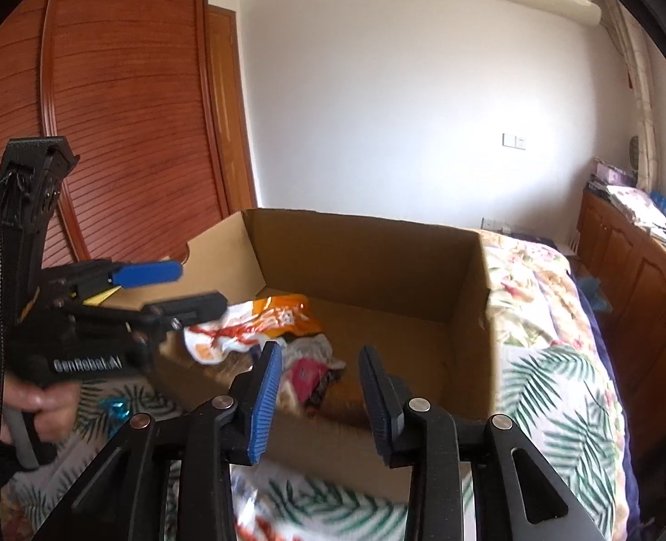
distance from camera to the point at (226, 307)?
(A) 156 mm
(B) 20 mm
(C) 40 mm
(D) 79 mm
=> A
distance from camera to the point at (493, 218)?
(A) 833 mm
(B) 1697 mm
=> B
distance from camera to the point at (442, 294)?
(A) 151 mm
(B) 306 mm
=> B
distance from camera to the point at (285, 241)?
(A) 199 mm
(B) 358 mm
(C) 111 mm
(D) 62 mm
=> B
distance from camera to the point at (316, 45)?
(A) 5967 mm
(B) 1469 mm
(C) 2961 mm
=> B
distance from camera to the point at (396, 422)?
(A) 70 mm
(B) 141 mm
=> A
